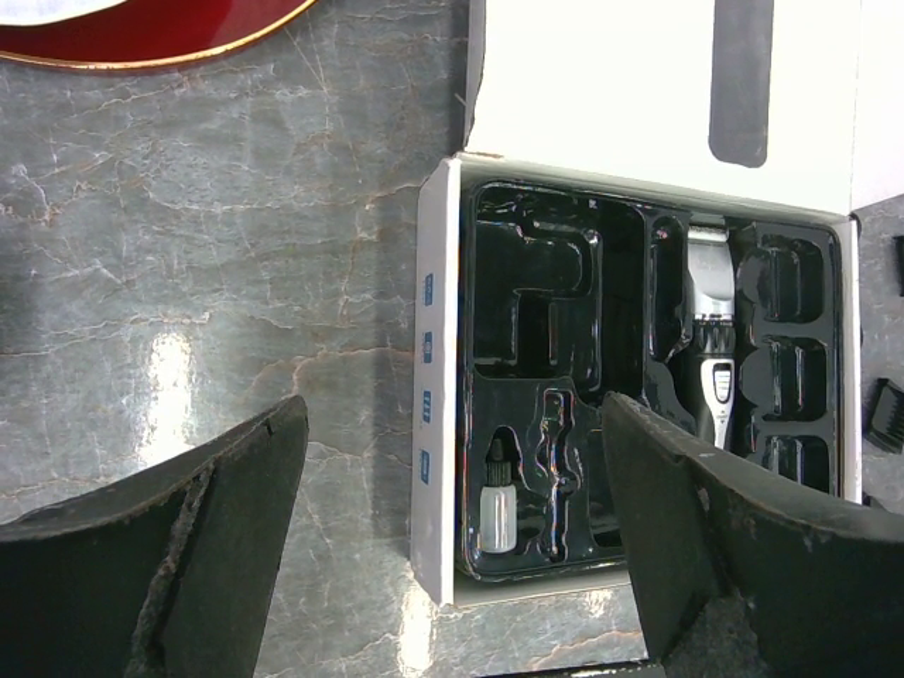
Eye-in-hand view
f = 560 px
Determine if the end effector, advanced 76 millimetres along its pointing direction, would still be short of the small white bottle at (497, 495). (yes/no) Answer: no
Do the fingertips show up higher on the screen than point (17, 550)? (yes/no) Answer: yes
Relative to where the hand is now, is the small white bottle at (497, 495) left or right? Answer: right
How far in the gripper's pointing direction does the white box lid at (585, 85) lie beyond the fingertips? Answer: 191 millimetres
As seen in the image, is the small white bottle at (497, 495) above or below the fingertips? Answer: below
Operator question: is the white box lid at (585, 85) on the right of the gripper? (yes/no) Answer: yes
